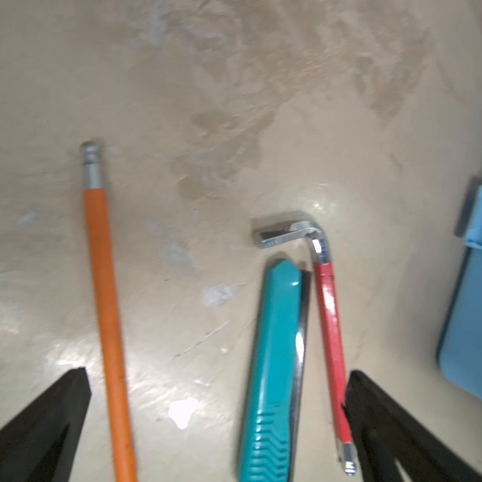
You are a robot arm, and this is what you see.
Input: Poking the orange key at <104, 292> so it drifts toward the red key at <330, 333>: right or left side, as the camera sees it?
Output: Left.
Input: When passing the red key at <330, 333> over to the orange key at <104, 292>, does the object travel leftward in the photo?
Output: Yes.
